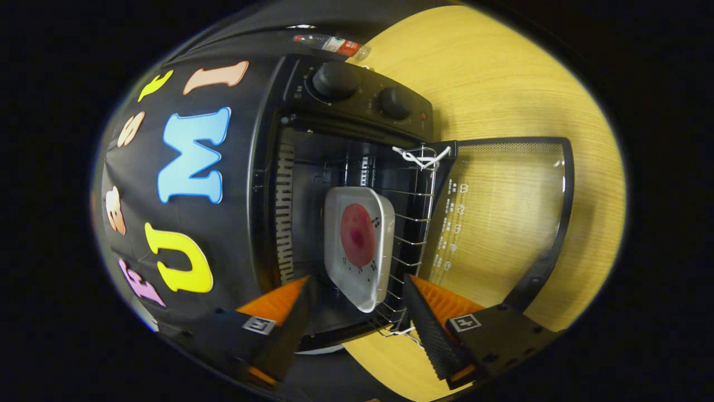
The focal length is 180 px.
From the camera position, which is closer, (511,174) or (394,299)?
(511,174)

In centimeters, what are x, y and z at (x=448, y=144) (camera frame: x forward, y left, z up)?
(14.3, -7.8, 6.6)

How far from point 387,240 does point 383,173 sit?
131 millimetres

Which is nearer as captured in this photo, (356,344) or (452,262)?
(452,262)

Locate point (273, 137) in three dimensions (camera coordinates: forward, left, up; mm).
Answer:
(108, 62, 57)

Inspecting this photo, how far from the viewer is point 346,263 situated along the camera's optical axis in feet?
0.693

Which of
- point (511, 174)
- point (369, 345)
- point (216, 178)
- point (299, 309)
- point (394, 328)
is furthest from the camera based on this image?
point (216, 178)

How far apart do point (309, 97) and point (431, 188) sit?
13.4 centimetres

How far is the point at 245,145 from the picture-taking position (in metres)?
0.482

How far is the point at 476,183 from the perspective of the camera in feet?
0.504

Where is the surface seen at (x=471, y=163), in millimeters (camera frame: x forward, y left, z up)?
(155, -110, 51)

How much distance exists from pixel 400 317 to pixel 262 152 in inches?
9.24

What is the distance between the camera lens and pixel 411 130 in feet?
0.516

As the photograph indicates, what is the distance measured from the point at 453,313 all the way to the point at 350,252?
13.8 cm

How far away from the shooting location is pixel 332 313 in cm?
19.9

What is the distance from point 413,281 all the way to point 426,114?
0.187 m

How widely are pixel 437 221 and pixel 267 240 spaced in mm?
172

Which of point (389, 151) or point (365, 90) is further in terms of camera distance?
point (389, 151)

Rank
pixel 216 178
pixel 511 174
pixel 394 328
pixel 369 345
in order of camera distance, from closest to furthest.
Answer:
pixel 511 174, pixel 394 328, pixel 369 345, pixel 216 178

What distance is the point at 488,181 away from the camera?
0.142 meters

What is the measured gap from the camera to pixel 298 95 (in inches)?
4.05

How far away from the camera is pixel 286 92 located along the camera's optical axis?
98 mm

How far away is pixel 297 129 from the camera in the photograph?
12.1 centimetres
